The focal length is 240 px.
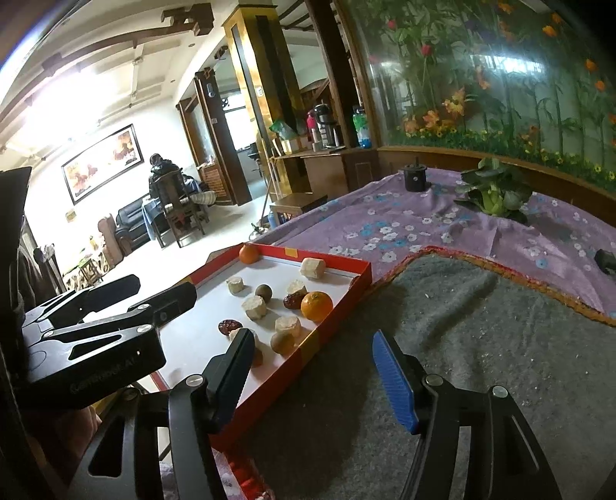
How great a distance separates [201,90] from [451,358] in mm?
4154

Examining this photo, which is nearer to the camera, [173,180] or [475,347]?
[475,347]

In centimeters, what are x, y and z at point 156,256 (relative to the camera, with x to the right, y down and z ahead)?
(-218.1, -24.3, 285.1)

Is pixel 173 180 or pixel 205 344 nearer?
pixel 205 344

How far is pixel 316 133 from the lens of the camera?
1.69 m

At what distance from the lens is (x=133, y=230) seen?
335.6 cm

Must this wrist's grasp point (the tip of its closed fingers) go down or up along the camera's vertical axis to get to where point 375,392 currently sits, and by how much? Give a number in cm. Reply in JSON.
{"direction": "down", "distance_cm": 6.2}

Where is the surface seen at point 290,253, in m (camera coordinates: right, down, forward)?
(-0.032, -0.031, 0.365)

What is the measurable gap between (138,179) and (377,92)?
4522 mm

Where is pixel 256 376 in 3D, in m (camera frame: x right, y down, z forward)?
(-0.050, 0.096, 0.203)

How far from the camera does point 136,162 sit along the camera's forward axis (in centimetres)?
336.6

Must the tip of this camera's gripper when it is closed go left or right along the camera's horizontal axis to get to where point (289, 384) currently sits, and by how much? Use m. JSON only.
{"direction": "left", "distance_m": 0.020}

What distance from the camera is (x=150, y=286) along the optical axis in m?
2.12

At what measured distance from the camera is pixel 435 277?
0.884 feet

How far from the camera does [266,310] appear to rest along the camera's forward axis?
275 mm

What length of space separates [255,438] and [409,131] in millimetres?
1597

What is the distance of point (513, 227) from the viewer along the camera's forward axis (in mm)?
305

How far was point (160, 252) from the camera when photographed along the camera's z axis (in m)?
2.92

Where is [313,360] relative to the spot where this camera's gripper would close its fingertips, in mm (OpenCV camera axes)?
(1, 46, 86)

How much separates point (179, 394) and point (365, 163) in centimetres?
165.9

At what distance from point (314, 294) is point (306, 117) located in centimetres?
217.9

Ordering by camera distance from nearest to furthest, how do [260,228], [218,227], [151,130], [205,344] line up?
[205,344] < [260,228] < [218,227] < [151,130]

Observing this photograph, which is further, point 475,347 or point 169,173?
point 169,173

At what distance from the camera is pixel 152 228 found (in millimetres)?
2954

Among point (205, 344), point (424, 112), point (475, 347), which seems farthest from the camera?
point (424, 112)

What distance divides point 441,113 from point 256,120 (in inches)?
68.40

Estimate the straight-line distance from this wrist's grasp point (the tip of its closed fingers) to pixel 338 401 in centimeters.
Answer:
8.7
